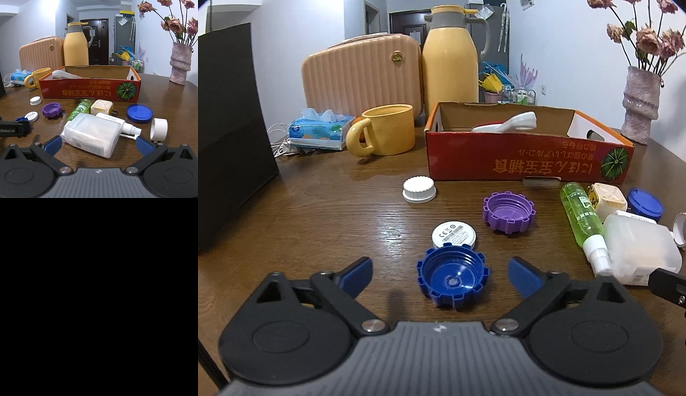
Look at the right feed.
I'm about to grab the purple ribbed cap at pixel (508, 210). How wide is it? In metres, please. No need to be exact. 0.05
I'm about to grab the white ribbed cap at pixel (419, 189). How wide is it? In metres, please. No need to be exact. 0.04
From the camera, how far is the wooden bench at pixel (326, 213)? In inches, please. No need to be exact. 10
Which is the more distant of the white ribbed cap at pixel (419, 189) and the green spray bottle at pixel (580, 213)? white ribbed cap
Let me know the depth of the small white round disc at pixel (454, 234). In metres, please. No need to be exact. 0.21
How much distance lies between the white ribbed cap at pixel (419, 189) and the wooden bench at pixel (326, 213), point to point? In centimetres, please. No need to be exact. 12
